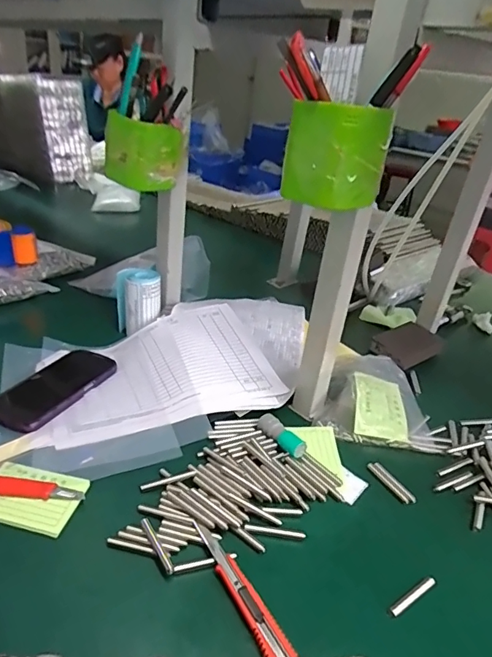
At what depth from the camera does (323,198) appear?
0.42 metres

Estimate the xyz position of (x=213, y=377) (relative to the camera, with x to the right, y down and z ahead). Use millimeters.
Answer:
(-44, 65, 617)

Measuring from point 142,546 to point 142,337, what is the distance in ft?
1.15

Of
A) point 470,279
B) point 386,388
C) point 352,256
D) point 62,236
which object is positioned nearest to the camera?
point 352,256

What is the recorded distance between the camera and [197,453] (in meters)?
0.53

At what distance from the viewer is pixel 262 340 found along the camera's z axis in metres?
0.72

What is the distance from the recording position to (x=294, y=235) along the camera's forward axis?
0.98 meters

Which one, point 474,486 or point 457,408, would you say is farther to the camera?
point 457,408

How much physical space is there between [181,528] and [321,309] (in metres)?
0.28

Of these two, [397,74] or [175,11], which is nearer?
[397,74]

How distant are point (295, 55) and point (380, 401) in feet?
1.33

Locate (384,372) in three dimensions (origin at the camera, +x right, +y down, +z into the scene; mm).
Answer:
(199, 64, 691)

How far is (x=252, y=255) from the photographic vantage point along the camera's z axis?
1.44 metres

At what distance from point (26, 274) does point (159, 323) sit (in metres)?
0.32

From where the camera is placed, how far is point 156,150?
0.61 meters

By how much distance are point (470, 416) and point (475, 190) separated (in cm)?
32.9

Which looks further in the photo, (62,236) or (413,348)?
(62,236)

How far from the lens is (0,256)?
2.831ft

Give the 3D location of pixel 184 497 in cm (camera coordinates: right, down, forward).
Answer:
(-6.1, 17.0, 46.3)

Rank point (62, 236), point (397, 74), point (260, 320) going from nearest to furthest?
1. point (397, 74)
2. point (260, 320)
3. point (62, 236)

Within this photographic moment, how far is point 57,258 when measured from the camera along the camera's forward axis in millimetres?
938

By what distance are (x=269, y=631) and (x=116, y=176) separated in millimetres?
543

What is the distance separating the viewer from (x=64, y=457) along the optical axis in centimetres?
49.5
